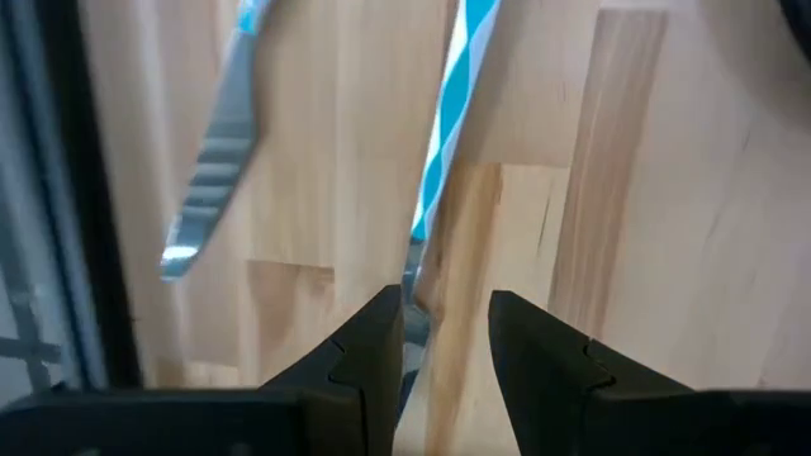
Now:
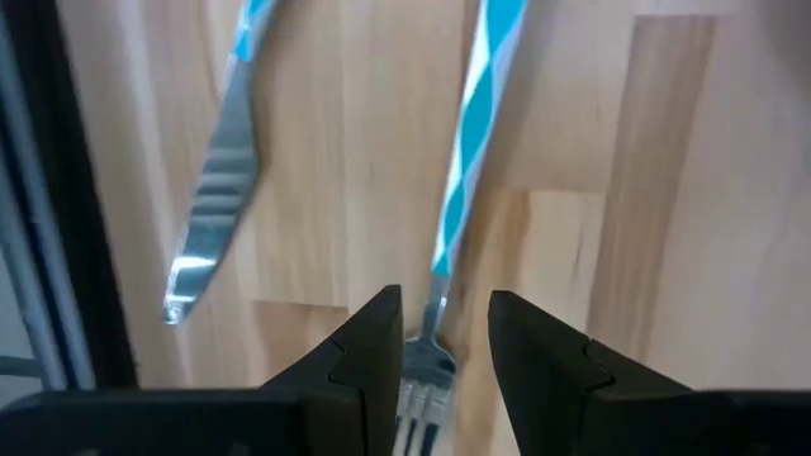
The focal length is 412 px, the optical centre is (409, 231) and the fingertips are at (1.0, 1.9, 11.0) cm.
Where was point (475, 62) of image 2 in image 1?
[454, 46]
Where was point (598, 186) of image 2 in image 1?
[563, 163]
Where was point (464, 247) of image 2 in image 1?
[441, 214]
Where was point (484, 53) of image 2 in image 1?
[462, 38]
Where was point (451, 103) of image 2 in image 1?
[433, 82]
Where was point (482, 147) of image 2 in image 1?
[458, 123]
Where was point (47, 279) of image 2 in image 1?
[58, 234]
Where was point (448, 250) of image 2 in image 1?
[426, 216]
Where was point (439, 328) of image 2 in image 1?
[417, 290]
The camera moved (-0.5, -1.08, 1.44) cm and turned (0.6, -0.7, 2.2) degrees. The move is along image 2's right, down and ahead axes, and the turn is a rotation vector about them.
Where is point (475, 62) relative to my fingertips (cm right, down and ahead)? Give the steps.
In image 1: (454, 46)
Lens distortion: small
With the camera's turn undone = (454, 46) rotated by (-0.6, 0.7, -2.2) degrees = (452, 49)
Parallax in x = 452 - 475 = -23 px
Pixels from centre = 452 - 409 = 43 px
Depth = (focal length * move right - pixels from centre * move ahead) / parallax = (412 * (-0.5) - 43 * 1.44) / (-23) = (-206 - 61.92) / (-23) = -267.92 / (-23) = 11.6 cm
Right of the camera = (x - centre x) * depth / focal length = (475 - 409) * 11.6 / 412 = 1.9 cm
Down from the camera = (y - centre y) * depth / focal length = (62 - 231) * 11.6 / 412 = -4.8 cm
Offset = (right, down, depth) - fingertips = (1.9, -4.8, 11.6) - (1.0, 1.9, 11.0) = (0.9, -6.7, 0.6) cm
Is that point where the fingertips would close? no
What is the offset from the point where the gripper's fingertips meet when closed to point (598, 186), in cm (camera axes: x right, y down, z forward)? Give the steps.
In image 1: (563, 163)
Lens distortion: small
With the camera's turn undone = (563, 163) rotated by (-0.6, 0.7, -2.2) degrees = (566, 161)
Parallax in x = 566 - 598 = -32 px
Pixels from centre = 566 - 409 = 157 px
Depth = (focal length * move right - pixels from centre * move ahead) / parallax = (412 * (-0.5) - 157 * 1.44) / (-32) = (-206 - 226.08) / (-32) = -432.08 / (-32) = 13.5 cm
Right of the camera = (x - centre x) * depth / focal length = (598 - 409) * 13.5 / 412 = 6.2 cm
Down from the camera = (y - centre y) * depth / focal length = (186 - 231) * 13.5 / 412 = -1.5 cm
Offset = (right, down, depth) - fingertips = (6.2, -1.5, 13.5) - (1.0, 1.9, 11.0) = (5.2, -3.4, 2.5) cm
Is that point where the fingertips would close? no
